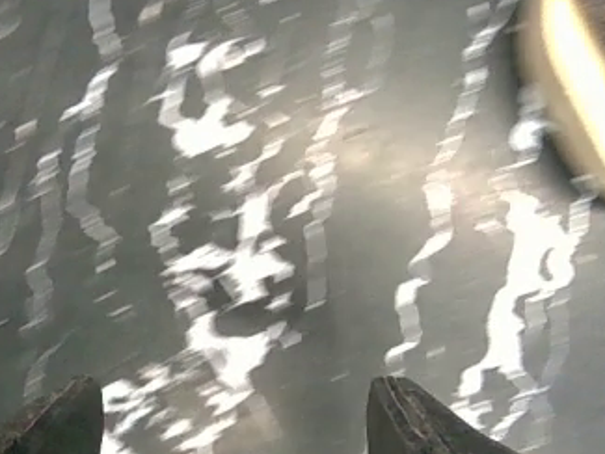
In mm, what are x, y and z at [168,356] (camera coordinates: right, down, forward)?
(-51, 49, 275)

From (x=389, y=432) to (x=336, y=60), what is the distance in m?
0.18

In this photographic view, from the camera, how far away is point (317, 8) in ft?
0.90

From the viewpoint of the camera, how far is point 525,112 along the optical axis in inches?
10.68

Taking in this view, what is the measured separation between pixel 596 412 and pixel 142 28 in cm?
22.0

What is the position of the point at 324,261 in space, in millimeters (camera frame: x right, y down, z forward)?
(8, 13, 274)

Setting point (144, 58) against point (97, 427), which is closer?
point (97, 427)

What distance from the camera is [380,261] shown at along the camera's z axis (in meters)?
0.27

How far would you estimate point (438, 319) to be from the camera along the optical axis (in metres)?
0.27

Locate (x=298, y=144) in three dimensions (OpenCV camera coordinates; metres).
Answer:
(-0.002, -0.030, 0.273)

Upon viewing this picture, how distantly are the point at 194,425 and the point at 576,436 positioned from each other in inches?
5.71

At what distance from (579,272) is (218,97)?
0.15 meters

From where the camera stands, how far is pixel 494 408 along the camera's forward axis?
0.27 metres

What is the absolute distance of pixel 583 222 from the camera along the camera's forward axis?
0.27 m

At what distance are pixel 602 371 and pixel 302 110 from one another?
0.15 metres

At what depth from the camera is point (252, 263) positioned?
0.27m

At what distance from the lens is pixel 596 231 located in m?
0.27

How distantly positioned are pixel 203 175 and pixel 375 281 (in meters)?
0.07

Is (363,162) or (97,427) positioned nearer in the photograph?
(97,427)

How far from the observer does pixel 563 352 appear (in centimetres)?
27.3
